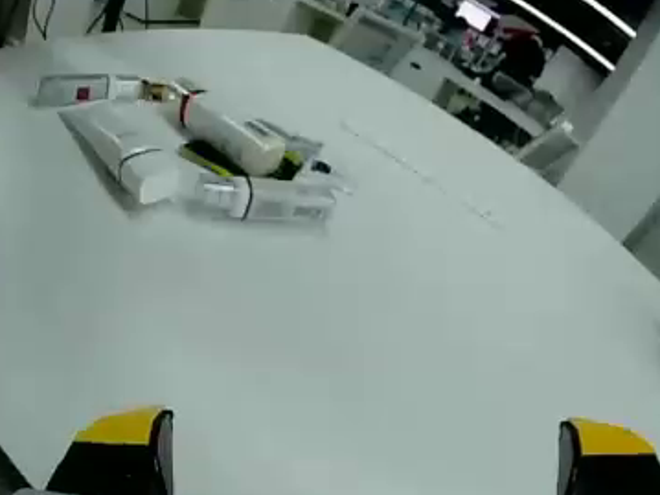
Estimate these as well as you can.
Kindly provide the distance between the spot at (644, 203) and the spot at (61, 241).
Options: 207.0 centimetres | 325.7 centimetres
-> 325.7 centimetres
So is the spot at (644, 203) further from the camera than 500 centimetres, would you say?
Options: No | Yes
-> No
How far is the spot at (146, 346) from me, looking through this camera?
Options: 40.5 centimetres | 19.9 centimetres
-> 19.9 centimetres
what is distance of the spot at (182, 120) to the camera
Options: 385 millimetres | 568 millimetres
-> 385 millimetres
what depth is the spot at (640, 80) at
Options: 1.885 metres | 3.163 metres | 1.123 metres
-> 1.885 metres
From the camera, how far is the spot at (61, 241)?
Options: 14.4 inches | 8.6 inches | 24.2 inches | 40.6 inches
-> 8.6 inches
